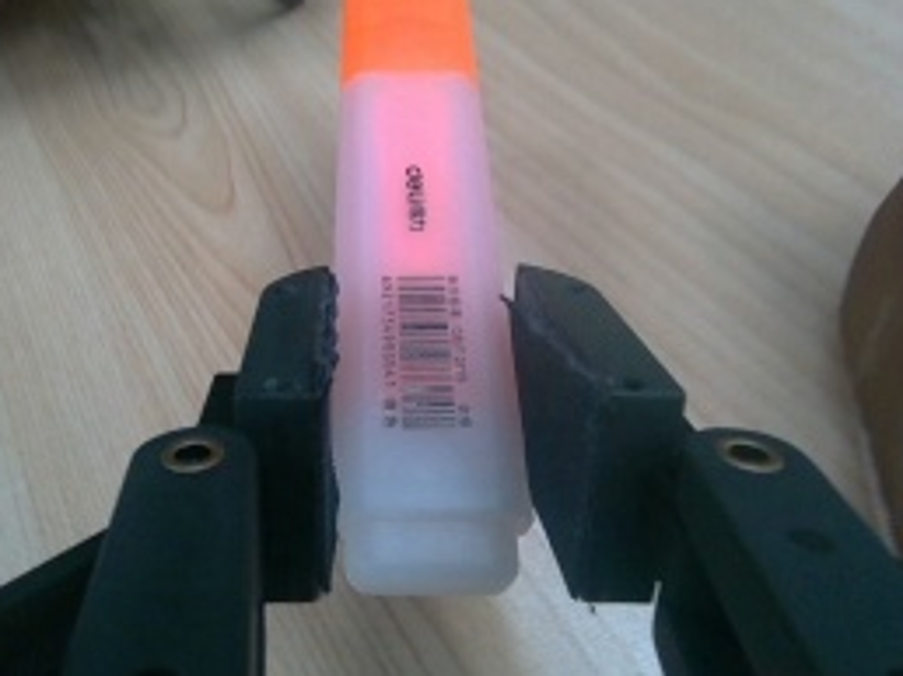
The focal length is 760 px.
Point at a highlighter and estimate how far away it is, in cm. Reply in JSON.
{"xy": [425, 408], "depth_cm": 8.4}
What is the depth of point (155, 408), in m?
0.165
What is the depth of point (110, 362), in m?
0.174
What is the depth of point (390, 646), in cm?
13.0
